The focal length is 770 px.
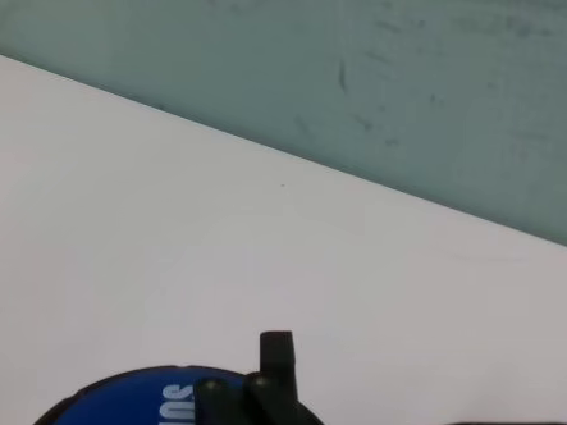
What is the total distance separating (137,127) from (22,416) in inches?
9.05

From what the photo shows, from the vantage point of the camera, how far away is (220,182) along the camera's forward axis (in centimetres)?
37.7

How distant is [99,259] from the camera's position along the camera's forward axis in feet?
1.01

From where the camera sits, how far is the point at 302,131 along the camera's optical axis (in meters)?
0.41

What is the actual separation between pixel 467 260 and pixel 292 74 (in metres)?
0.14

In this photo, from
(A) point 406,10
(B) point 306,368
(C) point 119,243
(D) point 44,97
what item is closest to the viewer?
(B) point 306,368

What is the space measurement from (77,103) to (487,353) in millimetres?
287

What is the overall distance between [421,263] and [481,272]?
0.02 metres

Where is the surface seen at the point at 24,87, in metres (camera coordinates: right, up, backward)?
(-0.158, 0.076, -0.472)

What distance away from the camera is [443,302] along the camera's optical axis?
30.2cm

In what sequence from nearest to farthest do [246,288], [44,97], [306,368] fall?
[306,368], [246,288], [44,97]

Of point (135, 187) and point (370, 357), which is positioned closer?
point (370, 357)

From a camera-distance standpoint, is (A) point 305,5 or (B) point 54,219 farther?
(A) point 305,5

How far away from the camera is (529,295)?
312 millimetres

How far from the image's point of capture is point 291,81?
40.3 centimetres

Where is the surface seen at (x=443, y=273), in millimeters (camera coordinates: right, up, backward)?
(65, -25, -320)

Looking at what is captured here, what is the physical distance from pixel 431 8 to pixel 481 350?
0.16 meters

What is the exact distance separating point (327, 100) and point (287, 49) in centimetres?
3.3

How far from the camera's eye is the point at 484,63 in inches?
13.56

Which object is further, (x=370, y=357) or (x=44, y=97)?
(x=44, y=97)

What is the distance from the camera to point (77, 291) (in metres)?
0.29

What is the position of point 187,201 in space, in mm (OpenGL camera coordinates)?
(-45, 5, -358)

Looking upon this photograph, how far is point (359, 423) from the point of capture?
0.24 m
